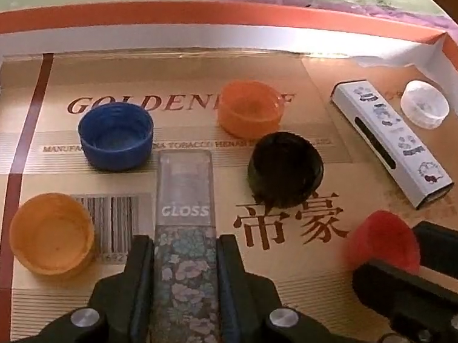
(1) Which direction, right or left in the image, do you nudge the black cap seen at (286, 163) to move it nearer the blue cap seen at (118, 130)?
Solution: left
(2) Starting a slow upward pan at the bottom of the picture, which would a viewer see before the other: the blue cap seen at (118, 130) or the orange cap seen at (51, 231)?
Solution: the orange cap
(3) Printed on a clear overhead transparency and flipped over, which side of the blue cap seen at (118, 130) would the black cap seen at (286, 163) show up on, right or left?
Solution: left
